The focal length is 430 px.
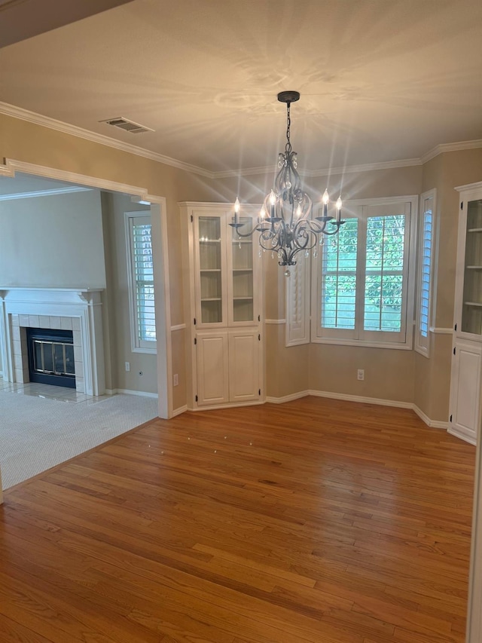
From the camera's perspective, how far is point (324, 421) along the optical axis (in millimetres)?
4707

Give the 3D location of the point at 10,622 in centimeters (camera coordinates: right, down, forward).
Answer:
(-111, 145, 209)

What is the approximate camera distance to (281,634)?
6.57 feet

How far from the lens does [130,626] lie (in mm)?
2049

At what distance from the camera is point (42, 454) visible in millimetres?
3982

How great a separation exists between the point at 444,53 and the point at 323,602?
292cm

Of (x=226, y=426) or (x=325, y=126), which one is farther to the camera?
(x=226, y=426)

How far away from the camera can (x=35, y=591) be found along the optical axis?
2273 millimetres

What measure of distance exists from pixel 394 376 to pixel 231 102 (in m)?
3.54

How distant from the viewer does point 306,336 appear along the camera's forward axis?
214 inches

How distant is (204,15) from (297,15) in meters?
0.41

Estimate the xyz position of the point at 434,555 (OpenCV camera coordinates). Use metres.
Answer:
(1.14, 1.37, 2.53)

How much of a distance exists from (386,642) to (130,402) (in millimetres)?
4170

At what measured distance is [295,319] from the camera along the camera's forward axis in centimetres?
531

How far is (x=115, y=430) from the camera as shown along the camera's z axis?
459cm

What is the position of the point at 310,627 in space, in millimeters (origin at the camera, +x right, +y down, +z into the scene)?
(329, 1445, 2041)

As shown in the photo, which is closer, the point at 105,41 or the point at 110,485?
the point at 105,41

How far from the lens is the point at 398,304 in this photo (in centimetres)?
492

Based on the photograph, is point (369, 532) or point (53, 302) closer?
point (369, 532)

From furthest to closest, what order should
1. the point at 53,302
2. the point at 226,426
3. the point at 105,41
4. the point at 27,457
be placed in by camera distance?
1. the point at 53,302
2. the point at 226,426
3. the point at 27,457
4. the point at 105,41

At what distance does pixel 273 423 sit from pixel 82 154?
10.4 feet

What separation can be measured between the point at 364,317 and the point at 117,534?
3.55 metres

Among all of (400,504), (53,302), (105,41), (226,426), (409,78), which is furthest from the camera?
(53,302)
